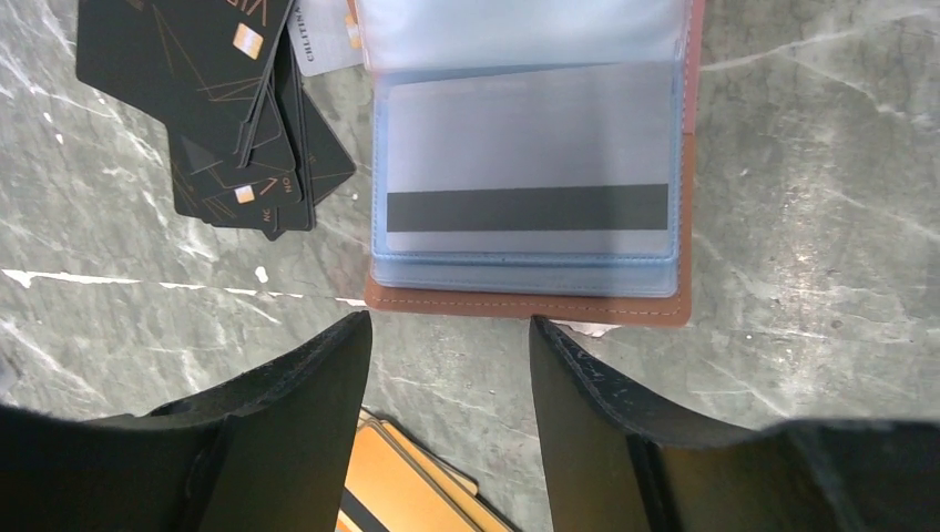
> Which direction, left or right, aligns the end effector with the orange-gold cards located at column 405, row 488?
Left.
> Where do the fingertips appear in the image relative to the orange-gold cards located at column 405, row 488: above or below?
Above.
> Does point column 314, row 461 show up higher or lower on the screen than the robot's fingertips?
Lower.
